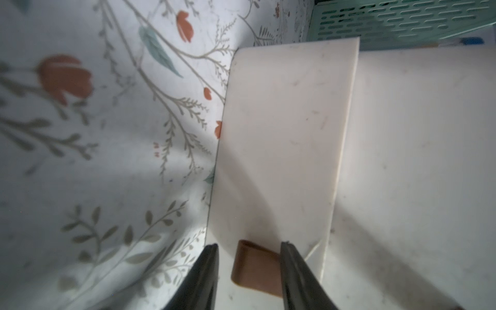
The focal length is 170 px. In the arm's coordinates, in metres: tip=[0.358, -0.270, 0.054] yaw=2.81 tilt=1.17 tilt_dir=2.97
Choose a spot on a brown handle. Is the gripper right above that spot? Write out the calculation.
Brown handle: pixel (254, 268)
Spot straight below the gripper: (243, 251)
Gap right in the picture ≈ 0.001 m
Gap up in the picture ≈ -0.009 m
Picture right, in the arm's axes = (cos(yaw), sin(yaw)) = (cos(2.81), sin(2.81)) = (-0.946, 0.326)
Picture up, in the arm's axes = (-sin(yaw), cos(yaw)) = (-0.326, -0.946)
Move = gap right × picture right + gap up × picture up = 0.001 × (-0.946, 0.326) + (-0.009) × (-0.326, -0.946) = (0.002, 0.009) m
Target = tip + move = (0.358, -0.270) + (0.002, 0.009) = (0.360, -0.261) m
Distance to move = √(0.002² + 0.009²) = 0.009 m
Lined up (within 0.02 m)? 0.009 < 0.02, so yes
